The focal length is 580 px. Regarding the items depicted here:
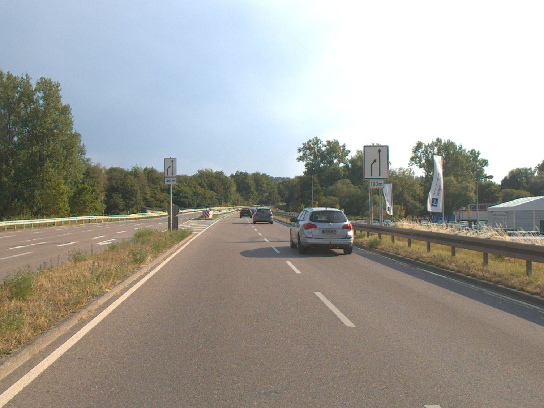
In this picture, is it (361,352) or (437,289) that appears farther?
(437,289)

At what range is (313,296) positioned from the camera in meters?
10.0

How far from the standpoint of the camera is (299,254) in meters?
18.7

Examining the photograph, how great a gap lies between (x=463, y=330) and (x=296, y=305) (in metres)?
2.67

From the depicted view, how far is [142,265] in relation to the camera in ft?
44.2

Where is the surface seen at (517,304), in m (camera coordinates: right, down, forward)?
(3.96, 1.54, 9.50)

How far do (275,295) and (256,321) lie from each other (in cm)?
225

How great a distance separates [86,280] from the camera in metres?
10.2

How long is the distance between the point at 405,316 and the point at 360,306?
0.94 m

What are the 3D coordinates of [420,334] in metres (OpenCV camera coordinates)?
(1.82, 1.52, 7.22)

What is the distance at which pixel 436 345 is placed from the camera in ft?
21.7

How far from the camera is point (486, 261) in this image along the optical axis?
46.2 feet

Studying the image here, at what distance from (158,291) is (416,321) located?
4.63 m

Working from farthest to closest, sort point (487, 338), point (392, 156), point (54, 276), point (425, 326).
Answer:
point (392, 156) > point (54, 276) > point (425, 326) > point (487, 338)

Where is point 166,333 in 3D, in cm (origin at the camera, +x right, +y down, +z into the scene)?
(-126, 148, 696)

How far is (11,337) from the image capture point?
5.96 meters

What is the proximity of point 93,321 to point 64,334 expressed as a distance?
79 cm

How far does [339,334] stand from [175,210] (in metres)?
23.4

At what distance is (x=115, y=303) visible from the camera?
9.02m

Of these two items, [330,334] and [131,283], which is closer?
[330,334]

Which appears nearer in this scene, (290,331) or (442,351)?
(442,351)

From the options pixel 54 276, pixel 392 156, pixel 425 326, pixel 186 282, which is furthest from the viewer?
pixel 392 156

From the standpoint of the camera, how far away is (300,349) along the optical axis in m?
6.42
